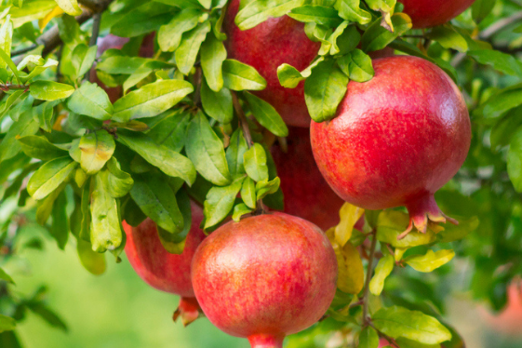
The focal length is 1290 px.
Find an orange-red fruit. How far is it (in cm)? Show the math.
Pixel: (394, 138)
Opposite edges: (352, 203), (441, 71)
Apparent size = √((441 - 352)² + (203 - 71)²) = 159 px
Physical size ≈ 8.7 cm
Depth = focal length × physical size / apparent size = 1290 × 8.7 / 159 = 70.6 cm
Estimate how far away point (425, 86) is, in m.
0.70
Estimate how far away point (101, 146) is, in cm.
72.6
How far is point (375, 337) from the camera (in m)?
0.78
